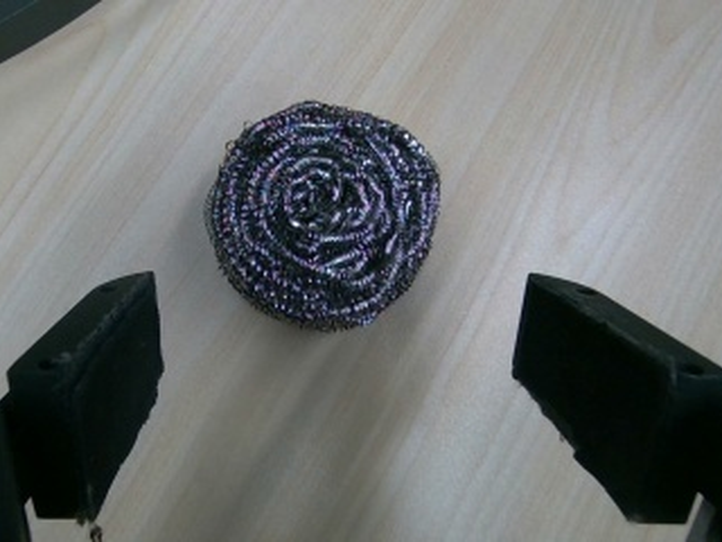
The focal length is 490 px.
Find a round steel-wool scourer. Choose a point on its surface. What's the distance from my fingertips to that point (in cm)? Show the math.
Where the fingertips would meet: pixel (337, 303), depth ~ 11.4 cm
Round steel-wool scourer: pixel (323, 199), depth ~ 11.3 cm
Forward = object depth - fingertip depth = 11.3 - 11.4 = -0.1 cm
Right of the fingertips ~ -0.3 cm
Down from the fingertips ~ -2.4 cm
Total distance = sqrt(forward**2 + right**2 + down**2) = sqrt((-0.1)**2 + (-0.3)**2 + (-2.4)**2) = 2.4 cm
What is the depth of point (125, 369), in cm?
8.1
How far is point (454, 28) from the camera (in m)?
0.169
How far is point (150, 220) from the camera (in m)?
0.152
